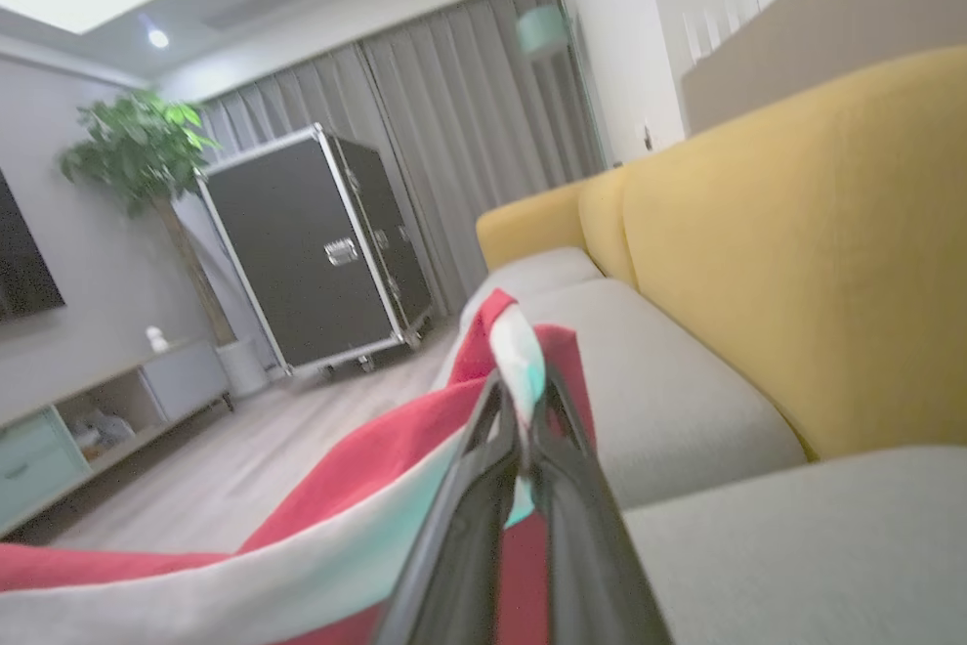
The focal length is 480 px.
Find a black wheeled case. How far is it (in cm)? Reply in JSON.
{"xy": [314, 242], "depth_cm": 249.9}
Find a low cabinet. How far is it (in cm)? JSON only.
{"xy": [21, 440], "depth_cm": 172.6}
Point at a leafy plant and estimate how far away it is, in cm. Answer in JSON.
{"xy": [140, 146], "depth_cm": 270.2}
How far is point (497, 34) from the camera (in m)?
3.214
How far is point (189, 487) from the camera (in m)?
1.894
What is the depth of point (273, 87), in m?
3.347
